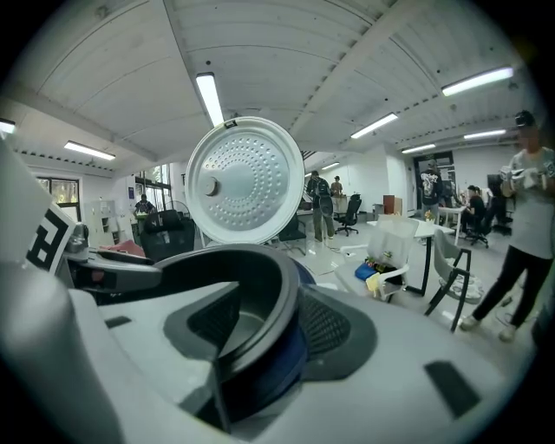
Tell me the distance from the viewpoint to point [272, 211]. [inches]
~10 in
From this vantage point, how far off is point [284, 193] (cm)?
~24 cm
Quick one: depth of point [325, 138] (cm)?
~334 cm
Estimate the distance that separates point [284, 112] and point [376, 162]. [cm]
~364 cm
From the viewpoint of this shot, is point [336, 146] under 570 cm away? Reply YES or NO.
YES
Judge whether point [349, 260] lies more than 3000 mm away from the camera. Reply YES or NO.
NO
